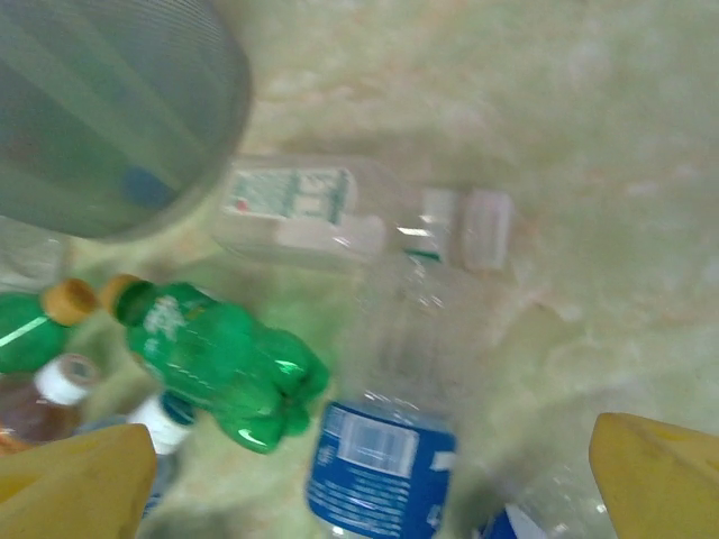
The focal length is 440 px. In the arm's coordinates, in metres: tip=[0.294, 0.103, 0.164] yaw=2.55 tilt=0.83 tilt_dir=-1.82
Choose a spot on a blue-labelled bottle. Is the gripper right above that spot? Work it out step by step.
Blue-labelled bottle: pixel (382, 450)
Spot straight below the gripper: (458, 430)
Gap right in the image ~ -0.027 m
Gap up in the image ~ -0.007 m
Image right, in the arm's axes = (cos(yaw), sin(yaw)) = (cos(2.55), sin(2.55)) = (-0.830, 0.558)
Image up, in the arm's axes = (-sin(yaw), cos(yaw)) = (-0.558, -0.830)
Move = gap right * image right + gap up * image up = -0.027 * (-0.830, 0.558) + (-0.007) * (-0.558, -0.830) = (0.026, -0.009) m
Target = tip + move = (0.294, 0.103) + (0.026, -0.009) = (0.320, 0.094) m
Length of the move = sqrt(0.026**2 + (-0.009)**2) = 0.028 m
Lined up (within 0.02 m)? 0.028 >= 0.02, so no
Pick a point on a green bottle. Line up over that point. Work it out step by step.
Green bottle: pixel (219, 359)
Spot straight below the gripper: (458, 430)
Gap right in the image ~ -0.111 m
Gap up in the image ~ 0.035 m
Image right, in the arm's axes = (cos(yaw), sin(yaw)) = (cos(2.55), sin(2.55)) = (-0.830, 0.558)
Image up, in the arm's axes = (-sin(yaw), cos(yaw)) = (-0.558, -0.830)
Move = gap right * image right + gap up * image up = -0.111 * (-0.830, 0.558) + 0.035 * (-0.558, -0.830) = (0.073, -0.091) m
Target = tip + move = (0.294, 0.103) + (0.073, -0.091) = (0.367, 0.012) m
Length of the move = sqrt(0.073**2 + (-0.091)**2) = 0.117 m
Lined up before the move (within 0.02 m)? 0.117 >= 0.02, so no
